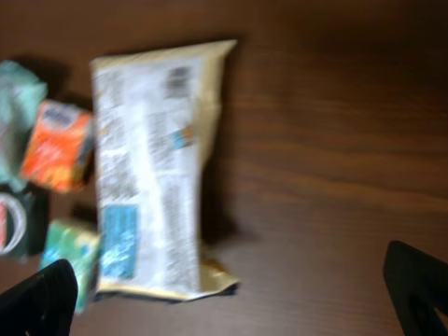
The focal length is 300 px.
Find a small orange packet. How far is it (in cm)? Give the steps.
Pixel: (62, 138)
Edges: (48, 187), (73, 105)
Apparent size = √((73 - 48)² + (187 - 105)²) = 86 px
Physical size ≈ 7.7 cm
Depth = focal length × physical size / apparent size = 300 × 7.7 / 86 = 26.9 cm
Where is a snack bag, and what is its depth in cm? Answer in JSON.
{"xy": [72, 239], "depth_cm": 26.7}
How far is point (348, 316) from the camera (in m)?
0.254
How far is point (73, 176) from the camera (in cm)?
26.9
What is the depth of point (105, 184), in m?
0.259
